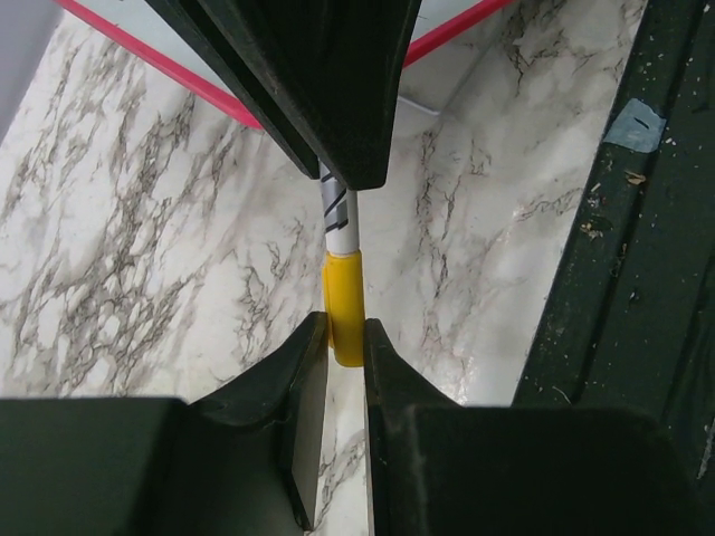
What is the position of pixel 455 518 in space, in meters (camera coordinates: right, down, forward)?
(0.007, 0.018, 0.032)

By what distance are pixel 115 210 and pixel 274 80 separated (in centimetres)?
43.8

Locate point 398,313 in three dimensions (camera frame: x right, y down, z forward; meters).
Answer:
(0.026, 0.028, 0.305)

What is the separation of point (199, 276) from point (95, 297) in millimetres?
137

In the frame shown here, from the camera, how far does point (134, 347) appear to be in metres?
0.401

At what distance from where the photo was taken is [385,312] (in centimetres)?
30.8

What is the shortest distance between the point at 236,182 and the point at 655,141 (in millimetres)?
320

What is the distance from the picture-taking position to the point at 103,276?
17.36 inches

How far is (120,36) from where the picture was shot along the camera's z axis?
0.740ft

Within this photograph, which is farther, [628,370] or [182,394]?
[182,394]

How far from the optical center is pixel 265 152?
388mm

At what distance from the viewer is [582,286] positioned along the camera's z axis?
0.264 meters

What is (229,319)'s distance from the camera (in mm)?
363

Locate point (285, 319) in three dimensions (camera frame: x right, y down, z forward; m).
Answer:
(-0.058, 0.036, 0.341)

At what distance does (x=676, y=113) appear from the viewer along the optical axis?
0.261 m

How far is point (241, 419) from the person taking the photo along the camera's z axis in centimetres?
6.3

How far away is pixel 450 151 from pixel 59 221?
0.446m

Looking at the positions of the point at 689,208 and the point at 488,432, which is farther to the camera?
the point at 689,208

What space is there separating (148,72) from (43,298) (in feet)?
0.908

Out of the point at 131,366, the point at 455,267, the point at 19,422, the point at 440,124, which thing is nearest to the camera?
the point at 19,422

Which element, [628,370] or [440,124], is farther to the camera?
[440,124]

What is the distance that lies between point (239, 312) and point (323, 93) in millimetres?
288

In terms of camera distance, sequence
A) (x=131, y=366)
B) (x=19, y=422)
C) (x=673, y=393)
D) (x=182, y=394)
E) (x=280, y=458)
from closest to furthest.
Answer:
(x=19, y=422) → (x=280, y=458) → (x=673, y=393) → (x=182, y=394) → (x=131, y=366)
